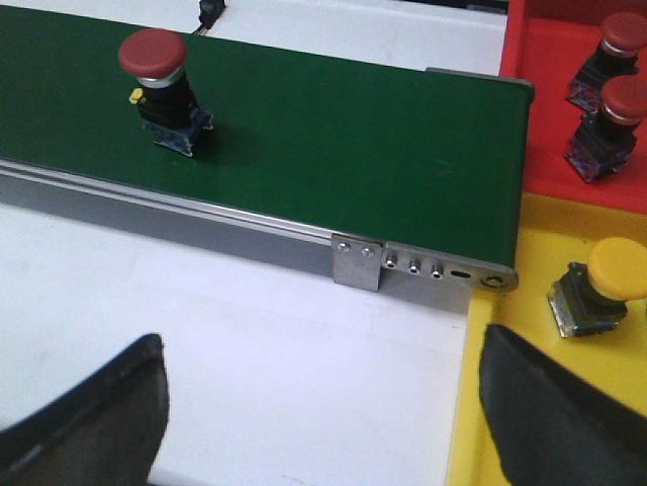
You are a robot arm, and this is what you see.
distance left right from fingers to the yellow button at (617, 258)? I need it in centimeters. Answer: 16.0 right
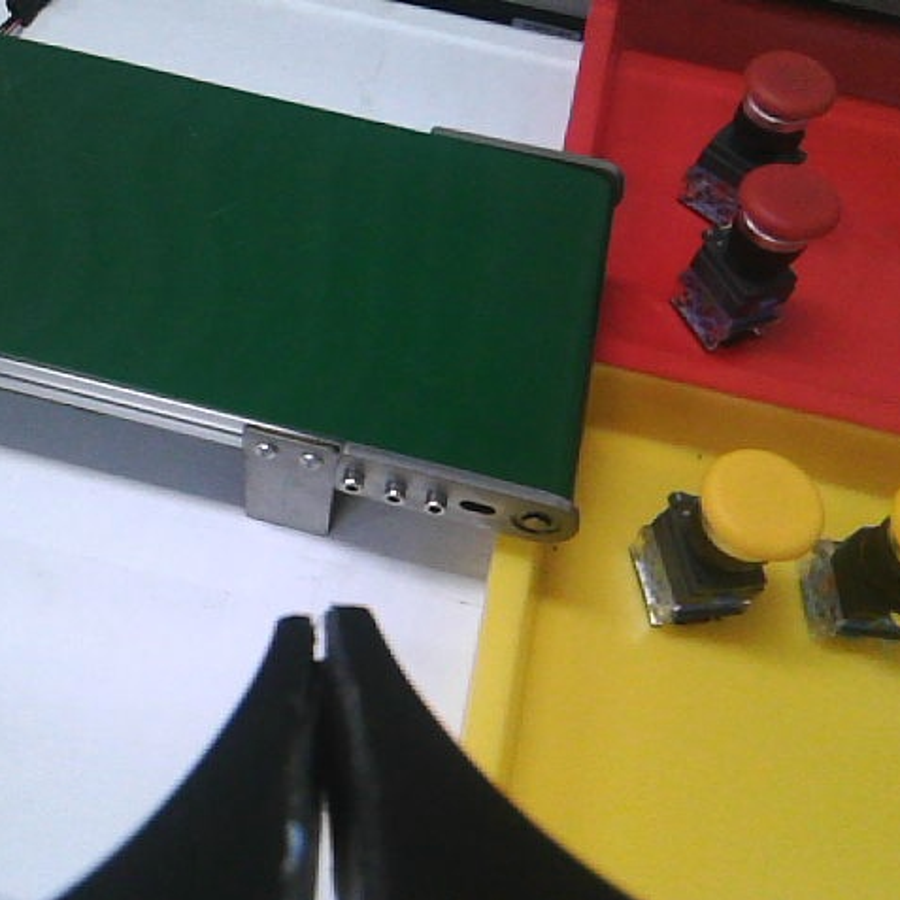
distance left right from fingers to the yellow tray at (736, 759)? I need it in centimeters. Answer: 13.9 right
